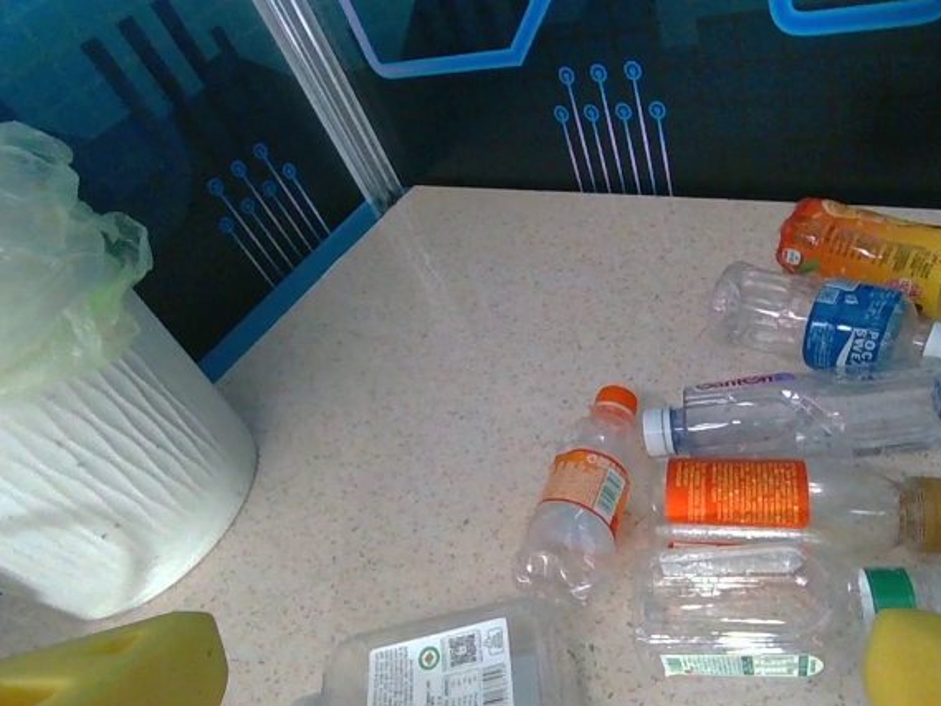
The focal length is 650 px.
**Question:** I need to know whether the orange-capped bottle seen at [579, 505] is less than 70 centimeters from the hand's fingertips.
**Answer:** yes

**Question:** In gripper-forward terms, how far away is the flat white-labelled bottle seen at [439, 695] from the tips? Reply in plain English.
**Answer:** In the gripper's forward direction, the gap from the tips to the flat white-labelled bottle seen at [439, 695] measures 168 millimeters.

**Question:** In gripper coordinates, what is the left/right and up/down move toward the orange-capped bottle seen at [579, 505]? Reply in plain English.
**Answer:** To center the orange-capped bottle seen at [579, 505] on the tool axis, the gripper moves 26 millimeters right and 150 millimeters down.

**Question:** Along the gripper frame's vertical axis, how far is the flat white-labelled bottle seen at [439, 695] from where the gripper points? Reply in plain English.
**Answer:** The up/down move of the end effector in its own frame that lines it up with the flat white-labelled bottle seen at [439, 695] is 216 millimeters down.

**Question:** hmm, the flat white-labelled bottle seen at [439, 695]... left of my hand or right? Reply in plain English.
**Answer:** Compared with the jaws, the flat white-labelled bottle seen at [439, 695] is off to the left.

